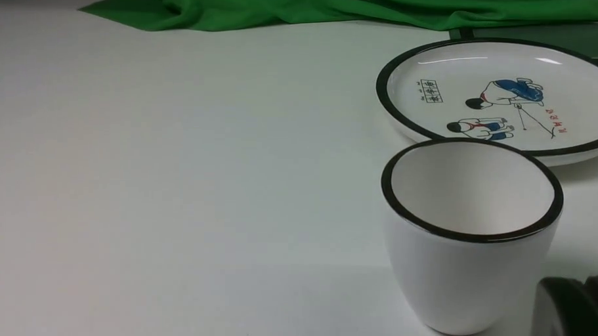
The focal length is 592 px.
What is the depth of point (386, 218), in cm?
25.3
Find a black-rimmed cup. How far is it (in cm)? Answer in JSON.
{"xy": [465, 255], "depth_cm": 23.0}
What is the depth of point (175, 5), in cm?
62.4
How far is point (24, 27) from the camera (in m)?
0.63
